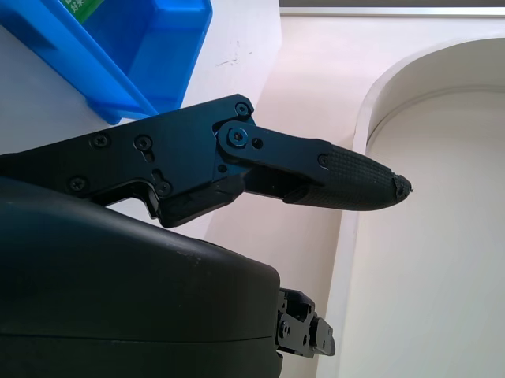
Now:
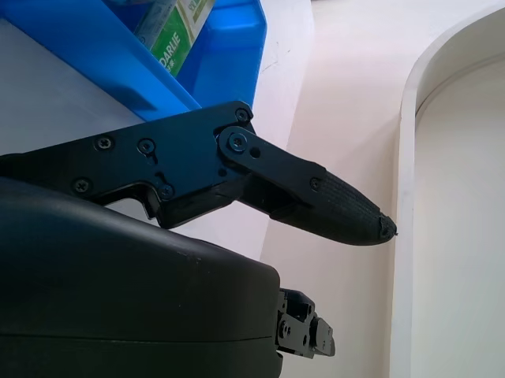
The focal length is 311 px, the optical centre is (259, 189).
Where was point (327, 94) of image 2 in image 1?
[291, 104]
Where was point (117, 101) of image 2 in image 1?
[34, 58]
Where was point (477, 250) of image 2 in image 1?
[412, 265]
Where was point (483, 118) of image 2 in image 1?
[429, 143]
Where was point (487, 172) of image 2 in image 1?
[427, 193]
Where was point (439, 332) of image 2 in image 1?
[369, 341]
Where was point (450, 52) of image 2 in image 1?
[405, 78]
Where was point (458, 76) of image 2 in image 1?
[411, 102]
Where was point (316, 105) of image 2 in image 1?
[279, 112]
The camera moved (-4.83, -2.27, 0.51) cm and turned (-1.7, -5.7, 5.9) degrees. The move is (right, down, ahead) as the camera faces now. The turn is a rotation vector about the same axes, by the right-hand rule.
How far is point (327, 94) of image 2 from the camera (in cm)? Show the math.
Match in image 1: (291, 104)
Lens distortion: small
With the camera's turn undone = (291, 104) rotated by (1.7, 5.7, -5.9) degrees = (313, 88)
Parallax in x = 313 - 327 = -14 px
Pixels from centre = 313 - 259 = 54 px
Depth = (focal length * move right - pixels from centre * move ahead) / parallax = (311 * (-4.83) - 54 * 0.51) / (-14) = (-1502.13 - 27.54) / (-14) = -1529.67 / (-14) = 109.3 cm
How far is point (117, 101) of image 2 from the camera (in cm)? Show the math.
Match in image 1: (34, 58)
Lens distortion: small
With the camera's turn undone = (34, 58) rotated by (1.7, 5.7, -5.9) degrees = (64, 77)
Parallax in x = 64 - 117 = -53 px
Pixels from centre = 64 - 259 = -195 px
Depth = (focal length * move right - pixels from centre * move ahead) / parallax = (311 * (-4.83) - (-195) * 0.51) / (-53) = (-1502.13 - (-99.45)) / (-53) = -1402.68 / (-53) = 26.5 cm
